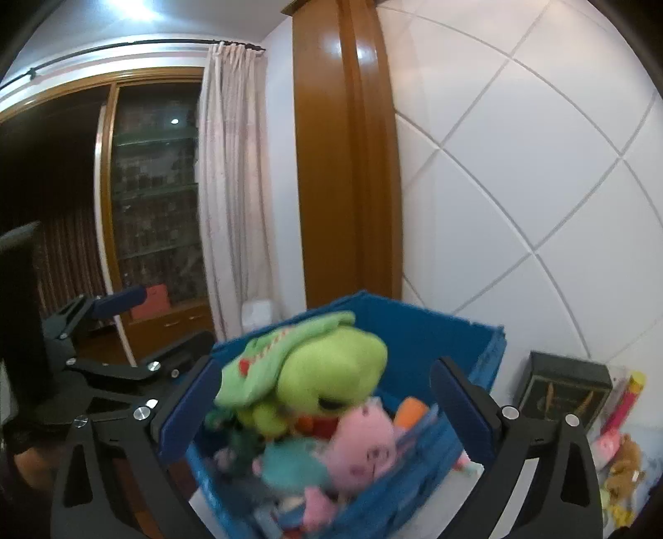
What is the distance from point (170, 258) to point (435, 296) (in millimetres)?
1529

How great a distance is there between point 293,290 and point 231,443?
1.223 m

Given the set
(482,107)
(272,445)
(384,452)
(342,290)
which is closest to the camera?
(384,452)

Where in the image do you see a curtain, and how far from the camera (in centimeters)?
[231,185], 128.7 centimeters

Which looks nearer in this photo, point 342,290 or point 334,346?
point 334,346

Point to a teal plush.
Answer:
(289,461)

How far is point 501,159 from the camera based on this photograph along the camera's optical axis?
53.2 cm

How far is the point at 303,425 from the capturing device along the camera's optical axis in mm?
294

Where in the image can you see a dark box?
[562, 389]

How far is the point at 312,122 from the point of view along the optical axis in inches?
33.13

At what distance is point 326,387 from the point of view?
221 millimetres

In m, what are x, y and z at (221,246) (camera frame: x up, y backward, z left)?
(0.204, -1.295, 0.567)

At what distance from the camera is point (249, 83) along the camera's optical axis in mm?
1214

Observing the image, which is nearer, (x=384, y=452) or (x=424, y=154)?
(x=384, y=452)

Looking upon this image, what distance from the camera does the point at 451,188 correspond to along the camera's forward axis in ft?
2.231

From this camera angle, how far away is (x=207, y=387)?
92mm

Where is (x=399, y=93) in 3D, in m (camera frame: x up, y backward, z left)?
(0.671, -0.693, -0.258)

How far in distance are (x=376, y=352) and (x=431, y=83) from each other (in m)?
0.852

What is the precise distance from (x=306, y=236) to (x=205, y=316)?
0.914m

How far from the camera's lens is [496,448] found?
0.180ft
